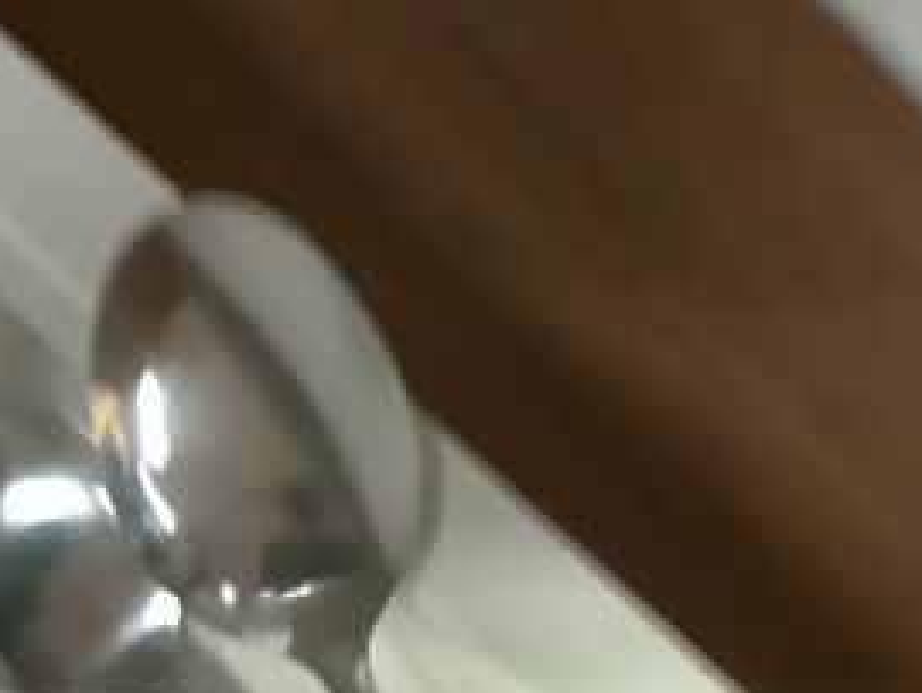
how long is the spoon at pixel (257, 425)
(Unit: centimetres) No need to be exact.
7
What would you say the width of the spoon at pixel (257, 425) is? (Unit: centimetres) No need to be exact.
4
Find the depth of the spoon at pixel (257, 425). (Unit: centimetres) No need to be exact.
16
